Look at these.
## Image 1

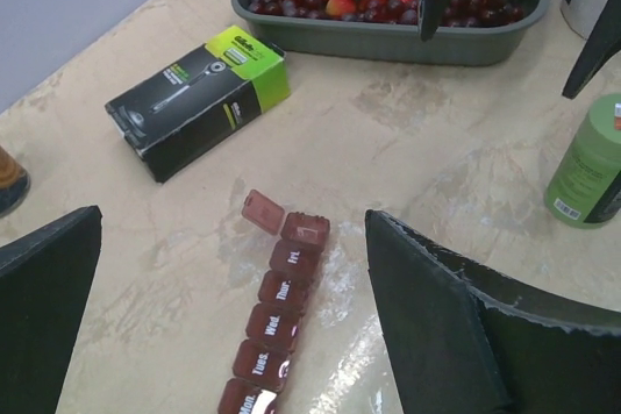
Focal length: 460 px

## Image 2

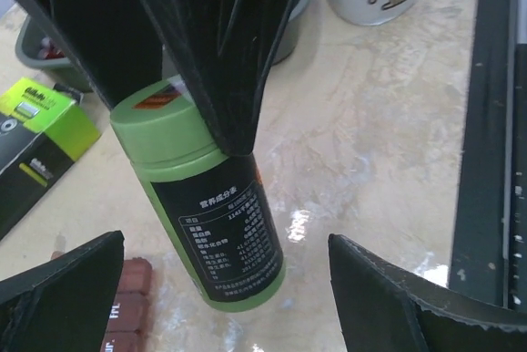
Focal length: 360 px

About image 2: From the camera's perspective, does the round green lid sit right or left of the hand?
Left.

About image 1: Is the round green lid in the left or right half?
Right.

